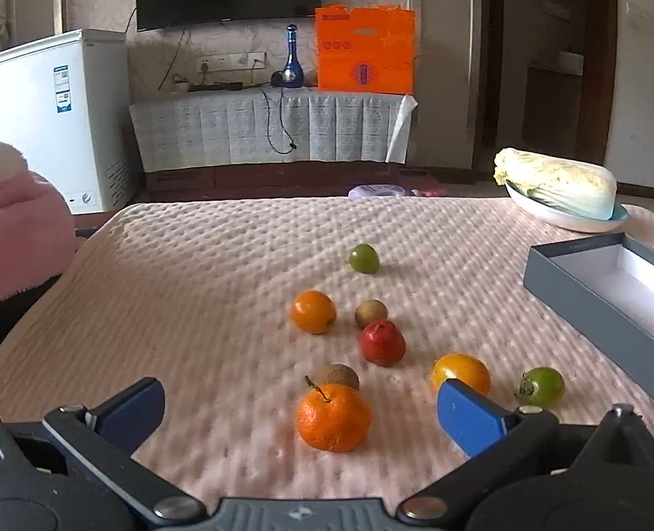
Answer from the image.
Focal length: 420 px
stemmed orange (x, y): (334, 417)
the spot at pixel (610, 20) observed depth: 187 centimeters
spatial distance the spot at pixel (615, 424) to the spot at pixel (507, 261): 38 centimeters
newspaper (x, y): No newspaper in this image
